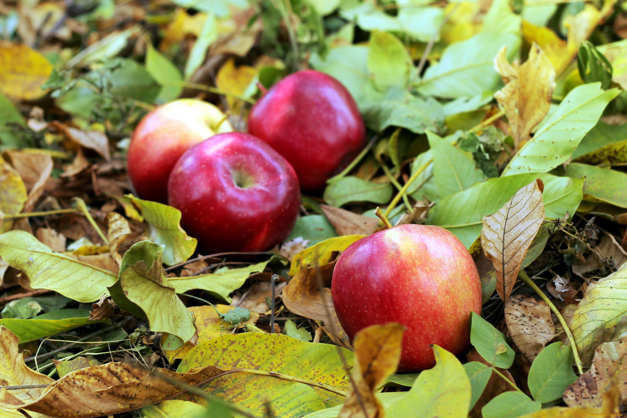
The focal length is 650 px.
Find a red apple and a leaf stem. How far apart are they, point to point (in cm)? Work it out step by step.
Red apple: pixel (409, 289), depth ≈ 32.1 cm
Leaf stem: pixel (557, 314), depth ≈ 33.5 cm
Gap in the image plane ≈ 8.0 cm
Depth gap = 33.5 - 32.1 = 1.4 cm
Distance = sqrt(gap in the image plane^2 + depth gap^2) = sqrt(8.0^2 + 1.4^2) = 8.1 cm
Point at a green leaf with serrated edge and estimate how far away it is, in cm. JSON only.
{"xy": [270, 361], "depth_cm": 33.0}
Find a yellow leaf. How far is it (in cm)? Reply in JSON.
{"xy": [525, 91], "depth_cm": 42.4}
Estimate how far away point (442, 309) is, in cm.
32.2
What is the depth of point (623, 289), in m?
0.32
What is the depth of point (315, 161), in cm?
49.6
